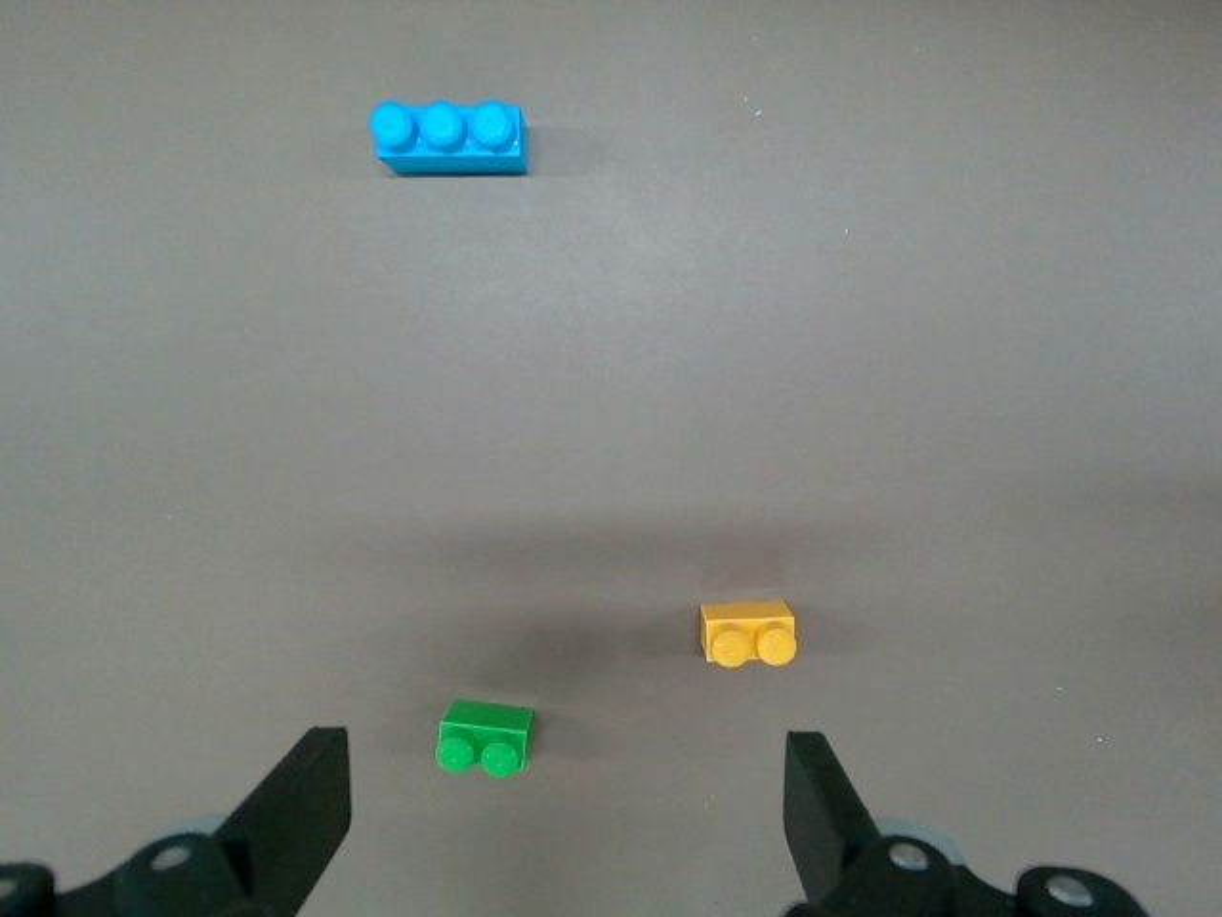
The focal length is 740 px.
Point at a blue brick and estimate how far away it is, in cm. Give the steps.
Position in the image: (443, 138)
Opposite edges: (373, 138), (526, 138)
Apparent span = 526 − 373 = 153 px
Actual span ≈ 9.7 cm
Distance from the camera = focal length × actual span / apparent span = 740 × 9.7 / 153 = 46.9 cm
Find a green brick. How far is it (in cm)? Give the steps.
Position in the image: (478, 730)
Opposite edges: (440, 733), (525, 744)
Apparent span = √((525 − 440)² + (744 − 733)²) = 86 px
Actual span ≈ 6.1 cm
Distance from the camera = focal length × actual span / apparent span = 740 × 6.1 / 86 = 52.5 cm
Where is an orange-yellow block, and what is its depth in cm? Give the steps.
Position in the image: (739, 631)
Opposite edges: (701, 634), (795, 634)
Apparent span = 795 − 701 = 94 px
Actual span ≈ 6.4 cm
Distance from the camera = focal length × actual span / apparent span = 740 × 6.4 / 94 = 50.4 cm
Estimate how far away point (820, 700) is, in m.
0.56
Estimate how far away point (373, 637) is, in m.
0.56
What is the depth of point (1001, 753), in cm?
56.7
